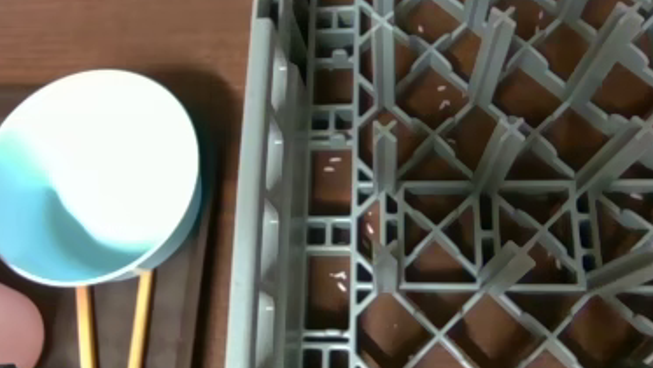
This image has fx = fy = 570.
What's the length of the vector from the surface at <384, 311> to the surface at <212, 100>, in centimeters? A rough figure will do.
17 cm
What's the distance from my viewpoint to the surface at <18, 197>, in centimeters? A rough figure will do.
31 cm
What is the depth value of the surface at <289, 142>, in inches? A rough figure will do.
11 in
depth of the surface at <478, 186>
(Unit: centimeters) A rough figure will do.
30 cm
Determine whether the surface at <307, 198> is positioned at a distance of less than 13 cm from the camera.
no
